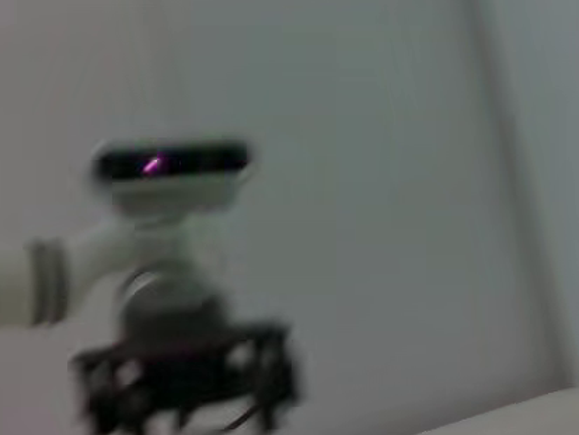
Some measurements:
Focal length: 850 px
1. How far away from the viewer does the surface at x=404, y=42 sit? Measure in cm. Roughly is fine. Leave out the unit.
95
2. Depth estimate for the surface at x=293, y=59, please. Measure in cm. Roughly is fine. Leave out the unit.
93
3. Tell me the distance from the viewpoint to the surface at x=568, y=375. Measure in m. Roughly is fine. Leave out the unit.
1.02
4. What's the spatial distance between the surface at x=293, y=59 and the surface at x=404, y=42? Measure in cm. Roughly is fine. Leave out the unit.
13
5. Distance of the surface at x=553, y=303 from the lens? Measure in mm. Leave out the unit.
1010
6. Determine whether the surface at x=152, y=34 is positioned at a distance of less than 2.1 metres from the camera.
Yep.
